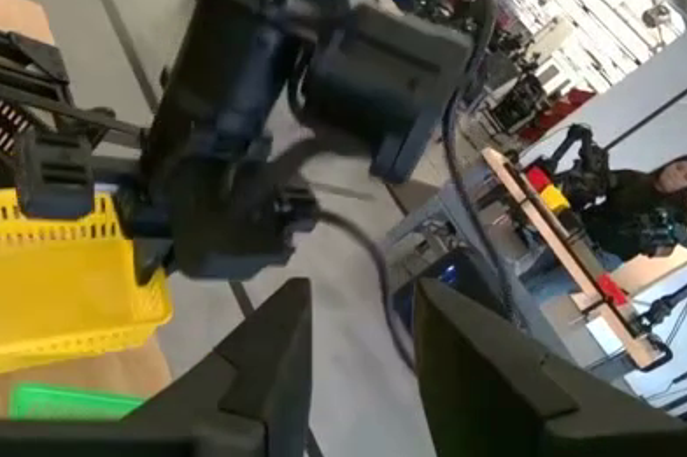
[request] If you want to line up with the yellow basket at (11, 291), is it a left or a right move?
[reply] I'm going with left.
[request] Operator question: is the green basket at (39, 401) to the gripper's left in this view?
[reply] Yes.
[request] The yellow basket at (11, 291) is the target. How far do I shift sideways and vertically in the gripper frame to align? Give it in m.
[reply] Move the gripper 0.221 meters to the left and 0.139 meters down.
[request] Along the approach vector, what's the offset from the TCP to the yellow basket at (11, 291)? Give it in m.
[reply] Still 0.270 meters.
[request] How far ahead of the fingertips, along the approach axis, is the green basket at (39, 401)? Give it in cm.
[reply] 20.0 centimeters in the pointing direction.
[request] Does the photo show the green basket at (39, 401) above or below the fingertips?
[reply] The green basket at (39, 401) appears below the fingertips in the photo.
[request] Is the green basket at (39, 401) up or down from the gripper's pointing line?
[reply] In gripper coordinates, the vertical direction toward the green basket at (39, 401) is down.
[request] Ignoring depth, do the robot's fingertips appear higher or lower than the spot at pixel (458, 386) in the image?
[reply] In the image, the robot's fingertips appear higher than the spot at pixel (458, 386).
